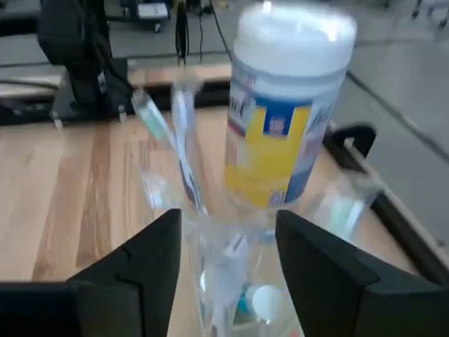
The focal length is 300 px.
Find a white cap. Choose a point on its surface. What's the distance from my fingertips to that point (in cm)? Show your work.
Where the fingertips would meet: at (228, 221), depth ≈ 10.9 cm
White cap: at (296, 36), depth ≈ 24.2 cm
Ahead = object depth - fingertip depth = 24.2 - 10.9 = 13.3 cm
Right of the fingertips ≈ 6.8 cm
Down from the fingertips ≈ -12.4 cm
Total distance = sqrt(ahead^2 + right^2 + down^2) = sqrt(13.3^2 + 6.8^2 + (-12.4)^2) = 19.4 cm
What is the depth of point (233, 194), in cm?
37.6
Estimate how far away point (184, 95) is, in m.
0.232
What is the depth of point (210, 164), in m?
0.446
